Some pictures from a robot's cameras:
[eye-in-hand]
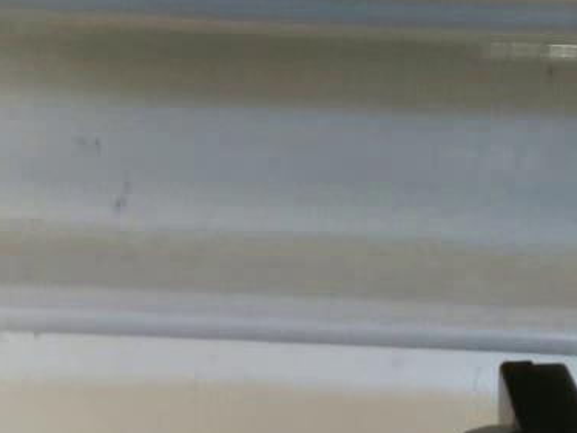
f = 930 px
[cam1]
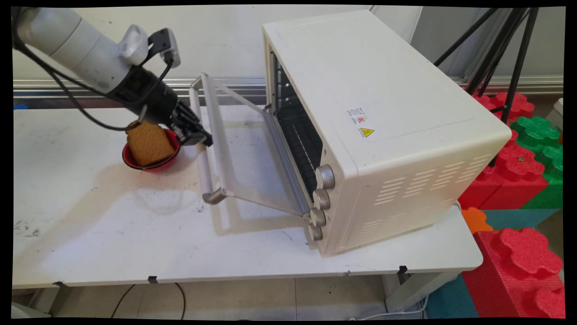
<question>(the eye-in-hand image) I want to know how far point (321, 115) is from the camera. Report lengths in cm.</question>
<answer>41.7 centimetres</answer>
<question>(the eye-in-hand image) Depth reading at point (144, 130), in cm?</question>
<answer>42.4 centimetres</answer>
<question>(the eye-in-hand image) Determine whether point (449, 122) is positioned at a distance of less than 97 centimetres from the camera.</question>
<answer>yes</answer>
